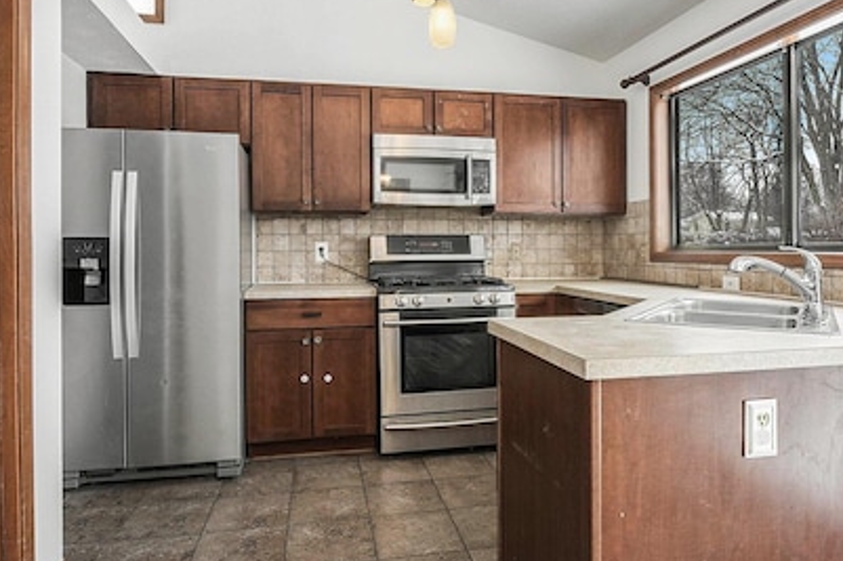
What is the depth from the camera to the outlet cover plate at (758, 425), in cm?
124.8
